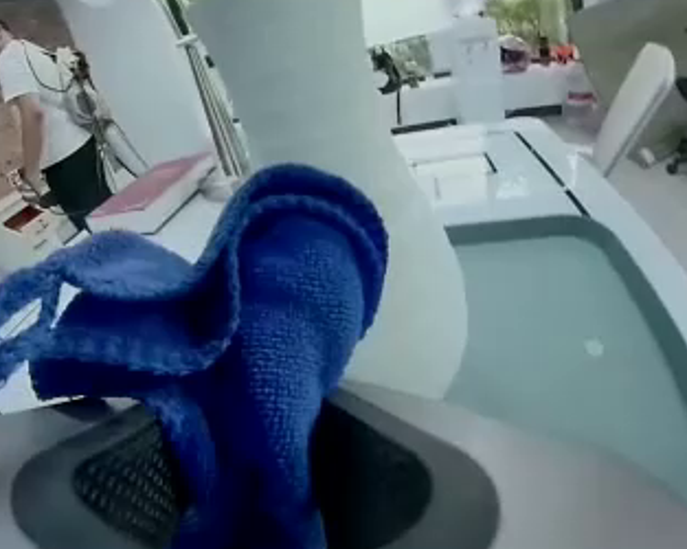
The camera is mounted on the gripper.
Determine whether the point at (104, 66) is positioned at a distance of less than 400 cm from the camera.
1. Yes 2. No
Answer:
1.
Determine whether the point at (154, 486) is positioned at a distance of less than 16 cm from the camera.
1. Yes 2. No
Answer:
1.
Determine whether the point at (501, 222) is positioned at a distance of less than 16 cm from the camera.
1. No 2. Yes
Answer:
1.
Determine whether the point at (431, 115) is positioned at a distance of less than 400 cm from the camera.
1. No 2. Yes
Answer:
2.
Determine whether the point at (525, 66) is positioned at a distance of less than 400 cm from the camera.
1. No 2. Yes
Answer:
2.
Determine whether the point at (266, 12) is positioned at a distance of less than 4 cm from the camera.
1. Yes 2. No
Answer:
2.
